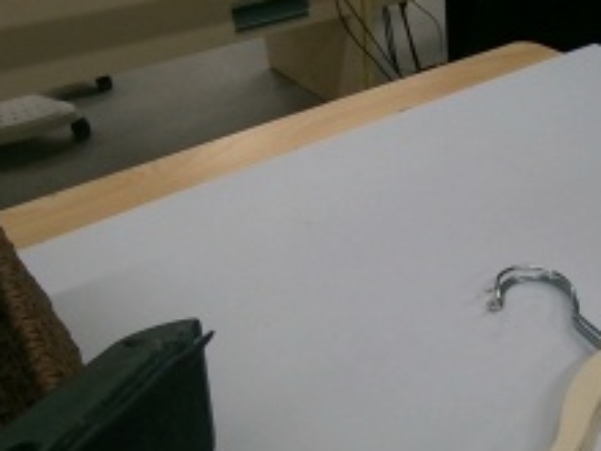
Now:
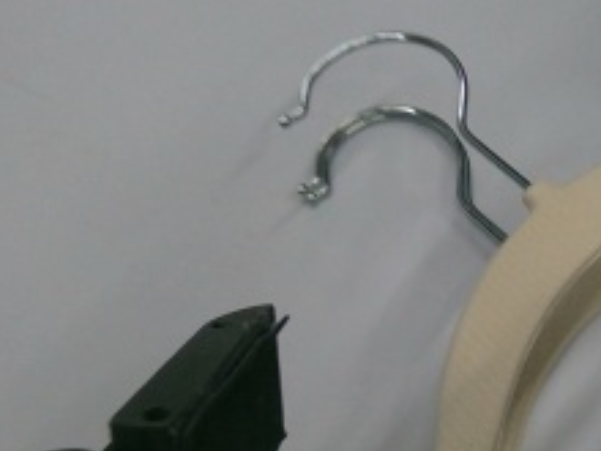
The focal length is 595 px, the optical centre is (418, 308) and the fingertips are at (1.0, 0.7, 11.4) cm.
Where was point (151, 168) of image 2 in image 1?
[408, 284]
